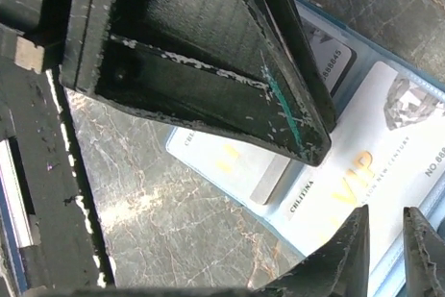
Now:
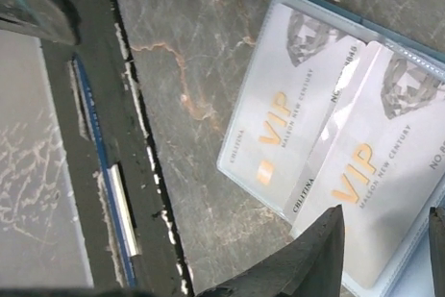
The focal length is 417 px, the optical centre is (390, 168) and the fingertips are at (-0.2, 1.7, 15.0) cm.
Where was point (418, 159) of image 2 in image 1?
[415, 166]
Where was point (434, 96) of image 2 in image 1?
[433, 113]
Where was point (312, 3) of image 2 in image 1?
[300, 3]
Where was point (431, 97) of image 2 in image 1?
[429, 113]
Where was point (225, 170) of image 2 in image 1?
[180, 159]
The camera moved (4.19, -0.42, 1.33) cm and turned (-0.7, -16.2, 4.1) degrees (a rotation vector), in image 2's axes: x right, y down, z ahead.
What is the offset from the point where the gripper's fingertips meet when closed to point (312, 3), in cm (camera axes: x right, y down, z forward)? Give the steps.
In image 1: (300, 3)
Lens distortion: small
With the camera's turn undone = (300, 3) rotated by (0.7, 16.2, -4.1) degrees = (408, 4)
Disparity in x = 408 − 312 = 96 px
Pixels from centre = 408 − 390 = 18 px
Depth = (focal length × move right − pixels from centre × move ahead) / disparity = (417 × 4.19 − 18 × 1.33) / 96 = (1747.23 − 23.94) / 96 = 1723.29 / 96 = 18.0 cm
Right of the camera = (x − centre x) × depth / focal length = (312 − 390) × 18.0 / 417 = -3.4 cm
Down from the camera = (y − centre y) × depth / focal length = (3 − 168) × 18.0 / 417 = -7.1 cm
From the fingertips = (right, down, depth) − fingertips = (-3.4, -7.1, 18.0) − (-0.2, 1.7, 15.0) = (-3.2, -8.8, 3.0) cm
Between the fingers? no
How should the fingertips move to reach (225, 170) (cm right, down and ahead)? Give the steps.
In image 1: (180, 159)
Lens distortion: small
With the camera's turn undone = (180, 159) rotated by (0.7, 16.2, -4.1) degrees = (312, 165)
Disparity in x = 312 − 225 = 87 px
Pixels from centre = 312 − 390 = -78 px
Depth = (focal length × move right − pixels from centre × move ahead) / disparity = (417 × 4.19 − (-78) × 1.33) / 87 = (1747.23 − (-103.74)) / 87 = 1850.97 / 87 = 21.3 cm
Right of the camera = (x − centre x) × depth / focal length = (225 − 390) × 21.3 / 417 = -8.4 cm
Down from the camera = (y − centre y) × depth / focal length = (170 − 168) × 21.3 / 417 = 0.1 cm
From the fingertips = (right, down, depth) − fingertips = (-8.4, 0.1, 21.3) − (-0.2, 1.7, 15.0) = (-8.2, -1.6, 6.3) cm
Between the fingers? no
